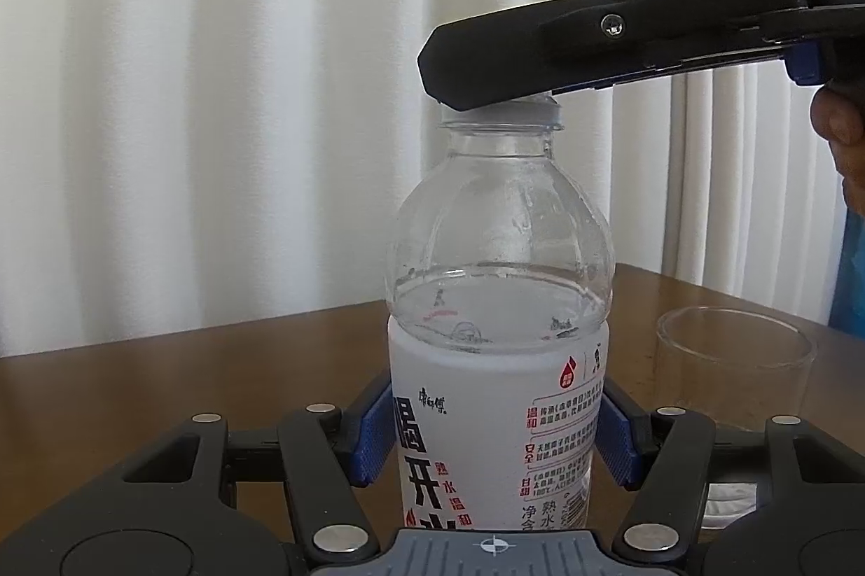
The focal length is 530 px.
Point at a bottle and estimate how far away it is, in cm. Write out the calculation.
Position in the image: (499, 357)
Edges: (389, 308), (607, 317)
Size in the image = sqrt((607 - 389)^2 + (317 - 308)^2) = 218 px
True size: about 5.2 cm
Distance from the camera = focal length * true size / size in the image = 530 * 5.2 / 218 = 12.6 cm
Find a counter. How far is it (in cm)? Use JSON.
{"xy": [166, 385], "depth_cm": 31.2}
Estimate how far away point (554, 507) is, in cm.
12.6
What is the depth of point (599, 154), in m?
0.654
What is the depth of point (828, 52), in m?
0.121
